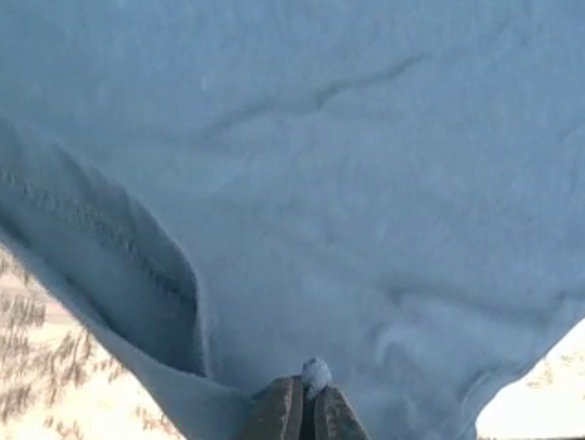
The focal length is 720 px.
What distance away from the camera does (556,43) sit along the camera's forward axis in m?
0.268

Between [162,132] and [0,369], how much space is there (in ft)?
0.341

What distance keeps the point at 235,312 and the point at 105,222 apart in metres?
0.058

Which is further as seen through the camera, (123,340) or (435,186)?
(435,186)

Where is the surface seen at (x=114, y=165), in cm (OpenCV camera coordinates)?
(-5.8, -1.7, 24.2)

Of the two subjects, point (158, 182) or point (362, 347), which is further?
point (362, 347)

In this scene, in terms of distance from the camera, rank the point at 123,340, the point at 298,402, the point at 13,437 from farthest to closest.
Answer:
the point at 13,437 → the point at 123,340 → the point at 298,402

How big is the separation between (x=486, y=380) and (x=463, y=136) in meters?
0.110

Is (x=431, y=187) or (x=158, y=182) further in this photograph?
(x=431, y=187)

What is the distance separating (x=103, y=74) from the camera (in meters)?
0.235

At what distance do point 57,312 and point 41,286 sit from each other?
11 millimetres

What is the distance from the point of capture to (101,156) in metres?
0.240

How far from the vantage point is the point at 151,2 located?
232 millimetres

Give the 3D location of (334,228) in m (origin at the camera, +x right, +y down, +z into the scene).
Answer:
(0.016, 0.004, 0.271)

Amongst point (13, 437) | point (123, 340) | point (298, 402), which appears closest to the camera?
point (298, 402)

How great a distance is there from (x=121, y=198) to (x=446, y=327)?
0.462 feet

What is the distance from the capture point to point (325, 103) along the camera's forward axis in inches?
10.08

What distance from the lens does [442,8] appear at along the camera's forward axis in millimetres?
254

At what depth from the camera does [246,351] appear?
273mm

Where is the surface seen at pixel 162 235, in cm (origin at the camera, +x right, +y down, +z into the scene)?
(-4.5, 0.6, 25.0)

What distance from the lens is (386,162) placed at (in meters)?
0.268

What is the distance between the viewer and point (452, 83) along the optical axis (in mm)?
263

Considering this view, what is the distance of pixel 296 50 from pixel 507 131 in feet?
0.285
